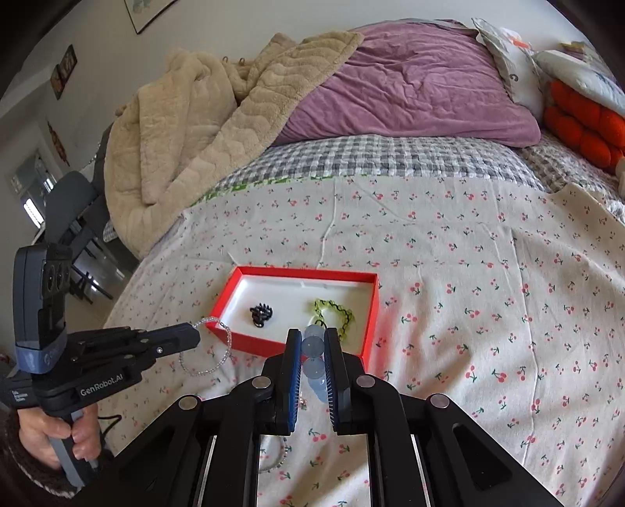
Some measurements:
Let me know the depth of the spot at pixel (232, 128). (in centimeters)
59.4 centimeters

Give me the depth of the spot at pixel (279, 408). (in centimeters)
6.7 centimeters

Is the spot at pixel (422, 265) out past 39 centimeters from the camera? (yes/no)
no

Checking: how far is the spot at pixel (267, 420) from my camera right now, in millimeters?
63 millimeters

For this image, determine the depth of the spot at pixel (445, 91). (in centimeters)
41.8 centimeters

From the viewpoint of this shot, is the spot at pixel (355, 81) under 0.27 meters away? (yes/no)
no

